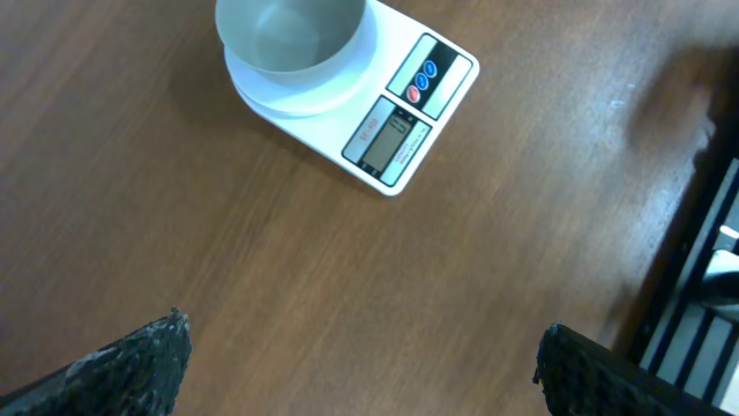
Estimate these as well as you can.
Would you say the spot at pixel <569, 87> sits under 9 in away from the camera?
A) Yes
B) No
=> B
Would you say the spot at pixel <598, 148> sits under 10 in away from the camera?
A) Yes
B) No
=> B
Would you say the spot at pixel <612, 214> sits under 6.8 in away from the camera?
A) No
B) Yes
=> A
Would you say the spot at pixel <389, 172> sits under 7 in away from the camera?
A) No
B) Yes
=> A
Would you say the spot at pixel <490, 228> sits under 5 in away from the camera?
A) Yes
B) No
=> B
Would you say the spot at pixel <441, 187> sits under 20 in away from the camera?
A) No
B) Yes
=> B
